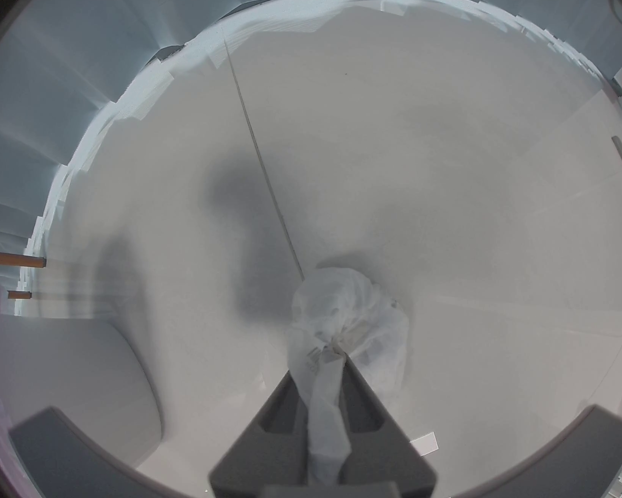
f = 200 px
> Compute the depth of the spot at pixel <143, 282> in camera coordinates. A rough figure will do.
17 cm
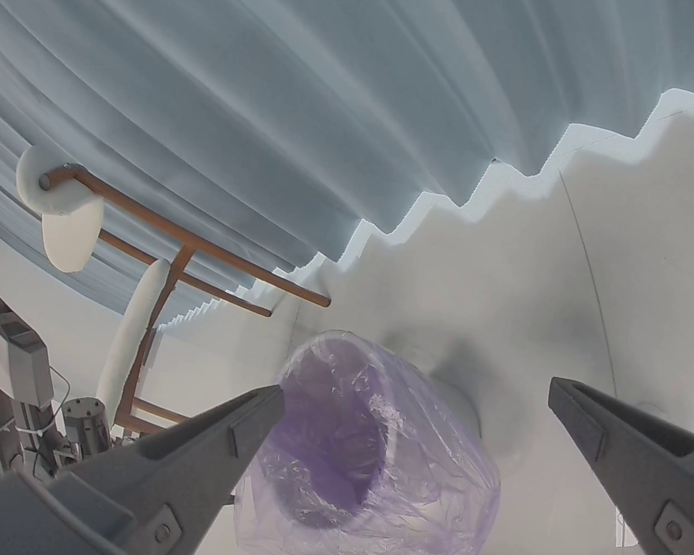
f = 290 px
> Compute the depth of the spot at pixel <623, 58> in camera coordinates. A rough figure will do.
21 cm
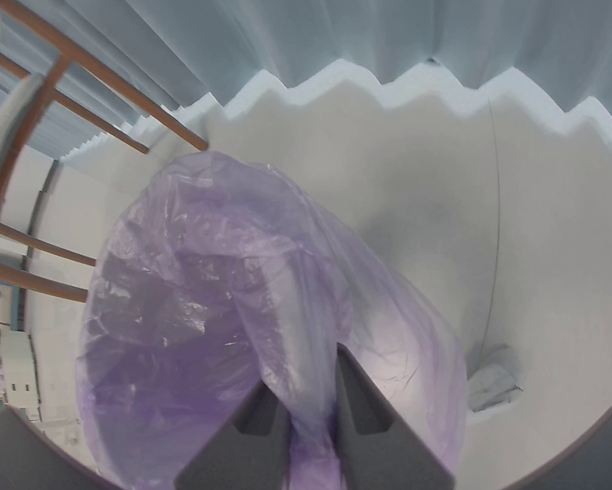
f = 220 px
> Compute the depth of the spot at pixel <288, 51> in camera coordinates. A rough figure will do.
35 cm
